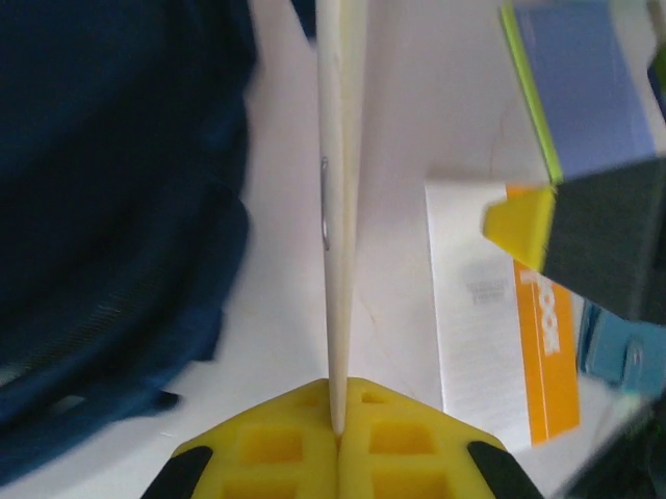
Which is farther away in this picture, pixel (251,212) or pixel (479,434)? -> Pixel (251,212)
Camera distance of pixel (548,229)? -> 0.15 m
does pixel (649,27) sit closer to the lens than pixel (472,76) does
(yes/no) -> No
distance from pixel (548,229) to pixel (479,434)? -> 0.11 m
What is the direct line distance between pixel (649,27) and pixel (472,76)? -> 0.28 m
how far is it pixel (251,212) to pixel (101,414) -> 0.12 m
